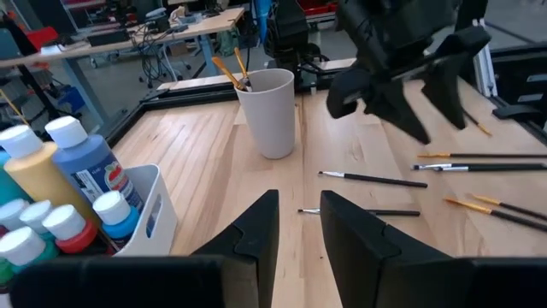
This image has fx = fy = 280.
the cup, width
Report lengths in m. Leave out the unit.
0.070
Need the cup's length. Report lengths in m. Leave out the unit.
0.133
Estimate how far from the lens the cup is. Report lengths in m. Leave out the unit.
0.372
